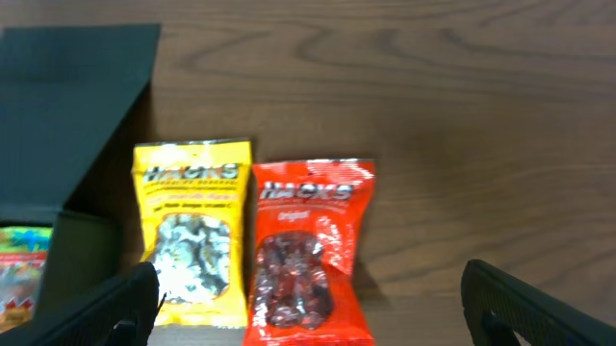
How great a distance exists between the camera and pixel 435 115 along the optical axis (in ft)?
1.077

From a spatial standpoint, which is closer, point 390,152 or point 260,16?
point 390,152

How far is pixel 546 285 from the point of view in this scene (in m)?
0.277

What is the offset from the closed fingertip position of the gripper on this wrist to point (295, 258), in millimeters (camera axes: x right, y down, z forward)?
(-8, 38, 168)

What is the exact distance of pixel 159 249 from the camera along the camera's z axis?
0.277m

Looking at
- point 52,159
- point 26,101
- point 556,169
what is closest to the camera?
point 52,159

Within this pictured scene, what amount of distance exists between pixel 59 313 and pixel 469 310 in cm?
10.4

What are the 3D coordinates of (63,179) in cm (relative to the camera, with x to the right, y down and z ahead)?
(-20.0, 0.6, 25.6)

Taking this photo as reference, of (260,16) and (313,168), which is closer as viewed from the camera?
(313,168)

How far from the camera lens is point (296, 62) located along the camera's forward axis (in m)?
0.354

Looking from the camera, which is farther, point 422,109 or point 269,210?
point 422,109

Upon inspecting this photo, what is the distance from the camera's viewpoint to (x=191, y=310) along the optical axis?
0.872 ft

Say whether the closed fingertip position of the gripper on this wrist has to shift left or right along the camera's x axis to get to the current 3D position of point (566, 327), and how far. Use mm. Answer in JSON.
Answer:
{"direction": "right", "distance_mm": 50}

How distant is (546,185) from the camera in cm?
30.2

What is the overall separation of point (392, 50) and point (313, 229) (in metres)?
0.226

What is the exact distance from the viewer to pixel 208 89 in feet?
1.147

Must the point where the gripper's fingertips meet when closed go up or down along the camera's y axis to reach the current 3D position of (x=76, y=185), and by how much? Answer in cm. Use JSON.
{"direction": "up", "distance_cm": 2.3}

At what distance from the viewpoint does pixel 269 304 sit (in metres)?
0.259

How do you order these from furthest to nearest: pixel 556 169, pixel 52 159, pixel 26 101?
pixel 26 101, pixel 556 169, pixel 52 159

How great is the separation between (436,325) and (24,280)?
1.225 feet

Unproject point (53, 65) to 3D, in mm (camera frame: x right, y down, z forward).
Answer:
(-299, -126, 367)

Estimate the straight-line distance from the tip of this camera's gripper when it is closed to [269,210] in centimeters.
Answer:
19.2

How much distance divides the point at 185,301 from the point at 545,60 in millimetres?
441

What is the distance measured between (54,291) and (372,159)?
28.9 cm

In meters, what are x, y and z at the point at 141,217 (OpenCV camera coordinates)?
(-0.155, 0.044, 0.294)

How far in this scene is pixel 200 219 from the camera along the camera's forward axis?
0.922 feet

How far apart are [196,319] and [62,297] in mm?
102
